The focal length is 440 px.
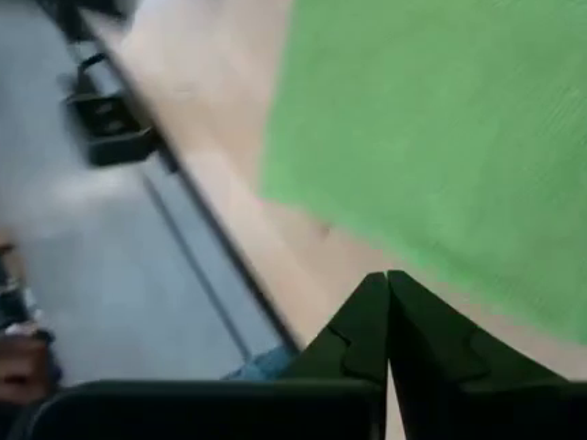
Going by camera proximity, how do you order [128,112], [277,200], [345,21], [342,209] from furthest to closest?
1. [128,112]
2. [277,200]
3. [342,209]
4. [345,21]

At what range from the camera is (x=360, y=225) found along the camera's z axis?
0.681ft

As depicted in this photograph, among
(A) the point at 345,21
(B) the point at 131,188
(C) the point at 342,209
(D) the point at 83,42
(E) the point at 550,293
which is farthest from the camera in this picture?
(B) the point at 131,188

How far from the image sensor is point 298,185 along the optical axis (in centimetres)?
23.4

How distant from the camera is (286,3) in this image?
0.681ft

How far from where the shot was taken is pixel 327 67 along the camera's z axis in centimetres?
19.7

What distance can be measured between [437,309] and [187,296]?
2306 millimetres

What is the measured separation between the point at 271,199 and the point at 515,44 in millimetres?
153

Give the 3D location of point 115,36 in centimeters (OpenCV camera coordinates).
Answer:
(-13.7, -14.3, 35.5)

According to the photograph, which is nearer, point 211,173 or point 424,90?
point 424,90

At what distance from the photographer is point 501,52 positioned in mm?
138

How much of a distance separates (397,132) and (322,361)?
134 millimetres

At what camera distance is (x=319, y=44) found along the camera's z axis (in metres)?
0.198

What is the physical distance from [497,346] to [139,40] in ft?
1.088

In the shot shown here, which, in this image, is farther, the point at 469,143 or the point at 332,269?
the point at 332,269

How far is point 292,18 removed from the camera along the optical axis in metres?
0.207

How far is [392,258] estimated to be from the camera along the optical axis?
0.646 feet

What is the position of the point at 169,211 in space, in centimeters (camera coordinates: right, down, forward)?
(-58.3, -4.0, 218.2)

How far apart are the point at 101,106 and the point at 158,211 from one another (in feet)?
6.662

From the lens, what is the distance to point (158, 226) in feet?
7.651

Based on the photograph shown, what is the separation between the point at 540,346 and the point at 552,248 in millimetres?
39

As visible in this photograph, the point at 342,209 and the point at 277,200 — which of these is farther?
the point at 277,200

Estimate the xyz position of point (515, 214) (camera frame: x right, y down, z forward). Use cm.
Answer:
(7.8, -0.2, 14.8)
